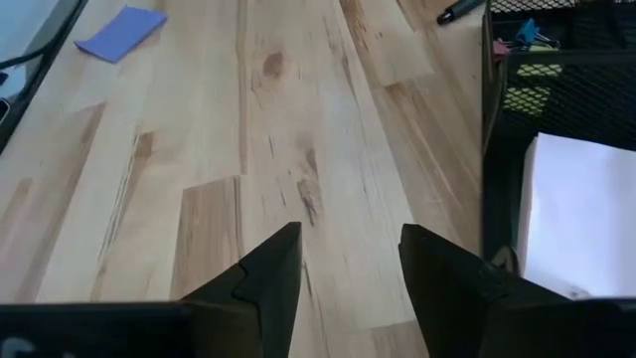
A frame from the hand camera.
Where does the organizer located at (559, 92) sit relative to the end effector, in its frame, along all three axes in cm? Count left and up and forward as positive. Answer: -9, 4, 4
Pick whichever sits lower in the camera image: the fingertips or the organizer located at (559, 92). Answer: the fingertips
